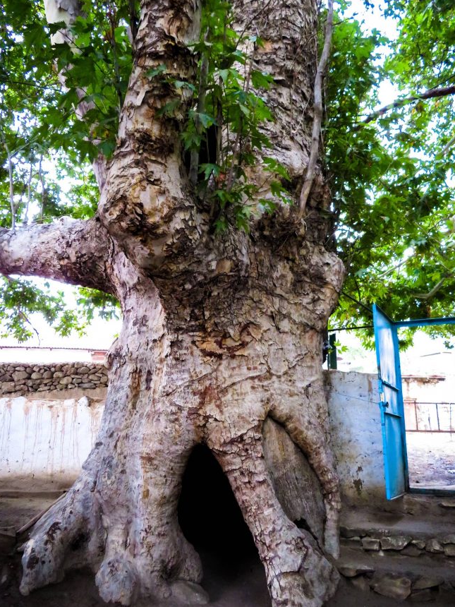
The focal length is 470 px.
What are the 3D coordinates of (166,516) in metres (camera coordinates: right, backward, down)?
(-0.46, -3.58, 1.59)

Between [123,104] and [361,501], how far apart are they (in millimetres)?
4204

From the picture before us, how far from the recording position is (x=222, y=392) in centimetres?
362

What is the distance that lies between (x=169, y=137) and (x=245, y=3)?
2971 mm

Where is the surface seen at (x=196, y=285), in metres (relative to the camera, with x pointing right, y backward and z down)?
(-0.21, -3.23, -0.13)

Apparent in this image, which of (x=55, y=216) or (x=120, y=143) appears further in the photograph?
(x=55, y=216)

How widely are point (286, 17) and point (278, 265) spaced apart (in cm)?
263

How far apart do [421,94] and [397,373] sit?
327 cm

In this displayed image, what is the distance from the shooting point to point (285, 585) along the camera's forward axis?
3.24 m

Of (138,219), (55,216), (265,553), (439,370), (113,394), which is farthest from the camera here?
(439,370)

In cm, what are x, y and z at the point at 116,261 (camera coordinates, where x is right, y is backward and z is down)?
(-99, -417, -38)

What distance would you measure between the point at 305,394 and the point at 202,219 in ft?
6.18

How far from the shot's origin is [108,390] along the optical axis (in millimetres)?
4194

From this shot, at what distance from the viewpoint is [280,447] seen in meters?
3.84

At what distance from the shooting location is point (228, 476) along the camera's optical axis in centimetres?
357

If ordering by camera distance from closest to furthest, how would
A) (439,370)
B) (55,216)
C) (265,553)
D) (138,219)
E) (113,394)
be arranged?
(138,219) < (265,553) < (113,394) < (55,216) < (439,370)

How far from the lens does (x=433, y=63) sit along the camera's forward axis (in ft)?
22.6

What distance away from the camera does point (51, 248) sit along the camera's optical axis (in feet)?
14.5

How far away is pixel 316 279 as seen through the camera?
437 cm

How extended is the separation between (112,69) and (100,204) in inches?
37.3

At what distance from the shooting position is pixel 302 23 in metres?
4.80

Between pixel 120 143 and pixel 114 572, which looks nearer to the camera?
pixel 120 143

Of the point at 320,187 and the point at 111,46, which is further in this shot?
the point at 320,187
